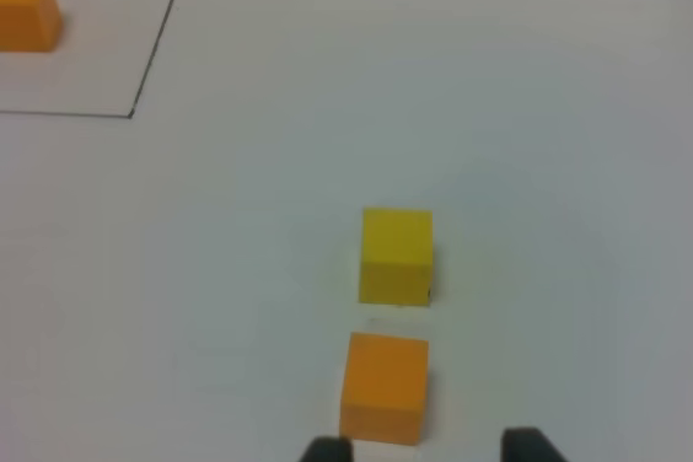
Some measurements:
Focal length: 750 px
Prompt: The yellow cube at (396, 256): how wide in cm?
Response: 4.0 centimetres

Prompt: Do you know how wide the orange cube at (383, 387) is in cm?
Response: 4.2 centimetres

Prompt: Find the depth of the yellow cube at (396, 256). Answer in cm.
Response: 41.5 centimetres

